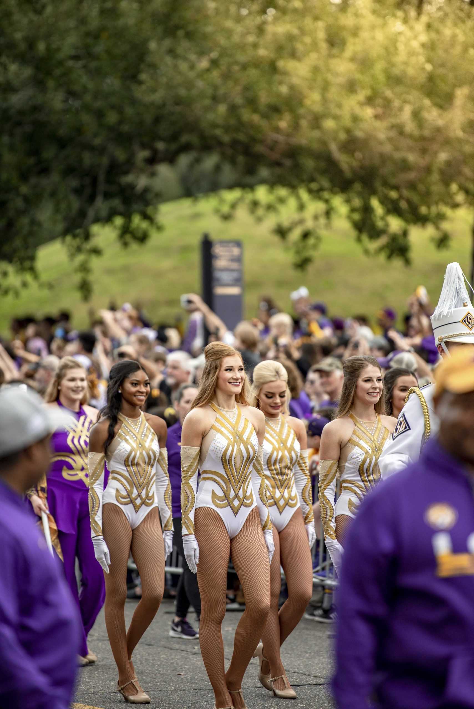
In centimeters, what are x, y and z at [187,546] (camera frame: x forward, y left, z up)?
(1174, 28, -109)

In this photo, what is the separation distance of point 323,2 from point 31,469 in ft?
120

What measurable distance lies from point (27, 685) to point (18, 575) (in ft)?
1.02

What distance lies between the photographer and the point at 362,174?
42000 millimetres

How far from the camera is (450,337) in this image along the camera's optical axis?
10430 millimetres

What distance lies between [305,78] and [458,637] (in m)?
34.7

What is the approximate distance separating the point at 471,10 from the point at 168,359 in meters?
21.2

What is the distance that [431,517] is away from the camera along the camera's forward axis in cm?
533

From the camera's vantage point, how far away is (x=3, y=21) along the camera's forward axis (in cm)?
3928

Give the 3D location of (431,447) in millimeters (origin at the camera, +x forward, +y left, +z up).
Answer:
(5551, -523, -250)

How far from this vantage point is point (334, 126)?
38.7 m

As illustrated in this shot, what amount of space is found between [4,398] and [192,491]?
6.18 m

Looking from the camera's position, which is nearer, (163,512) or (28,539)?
(28,539)

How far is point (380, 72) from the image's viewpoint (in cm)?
4103

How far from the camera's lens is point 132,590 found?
775 inches

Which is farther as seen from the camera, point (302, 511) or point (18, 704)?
point (302, 511)

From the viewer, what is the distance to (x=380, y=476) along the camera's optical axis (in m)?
12.5

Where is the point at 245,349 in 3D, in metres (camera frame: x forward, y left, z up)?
(23.50, -0.09, 0.05)

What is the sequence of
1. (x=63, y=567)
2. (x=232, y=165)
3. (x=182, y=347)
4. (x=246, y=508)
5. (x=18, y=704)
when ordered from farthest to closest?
(x=232, y=165) > (x=182, y=347) > (x=63, y=567) > (x=246, y=508) > (x=18, y=704)

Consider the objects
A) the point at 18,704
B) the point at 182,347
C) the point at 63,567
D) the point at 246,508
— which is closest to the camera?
the point at 18,704

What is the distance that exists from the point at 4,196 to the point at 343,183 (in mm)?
6947

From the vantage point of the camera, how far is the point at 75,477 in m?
15.2

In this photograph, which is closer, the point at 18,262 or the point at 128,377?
the point at 128,377
